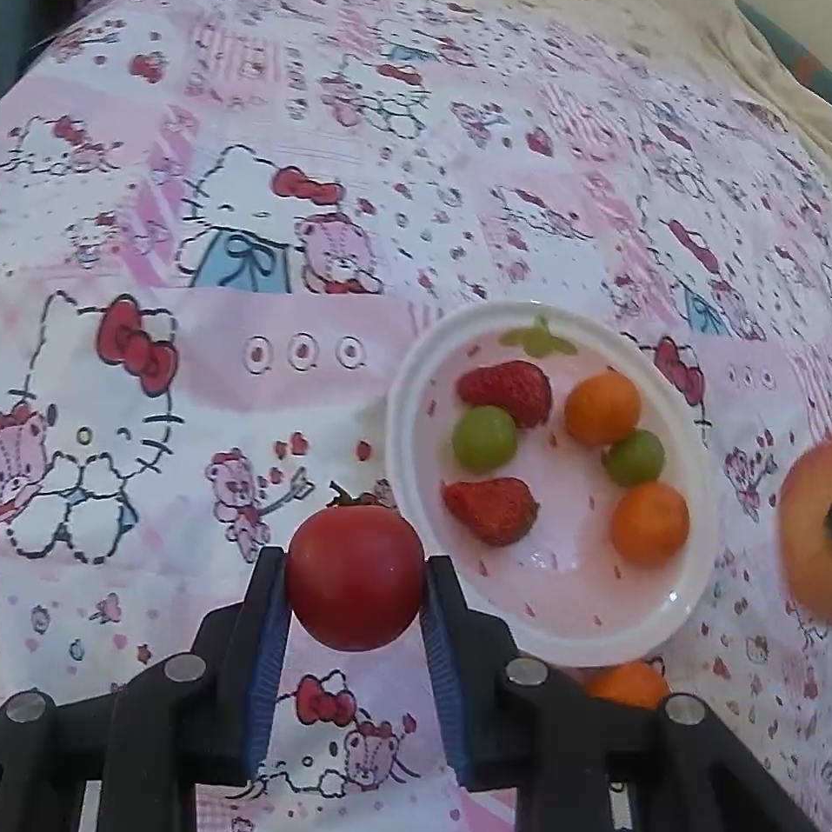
[request] depth check: the plate at (x=574, y=603) vs the tomato at (x=356, y=564), which is farther
[reply] the plate
[request] I'd like to know the width of the tomato at (x=356, y=564). Give it in cm. Spell it out.
[reply] three centimetres
[request] Estimate how far from the lens the small red fruit at (x=515, y=388) is. Give it in cm. Spell it out.
[reply] twenty-six centimetres
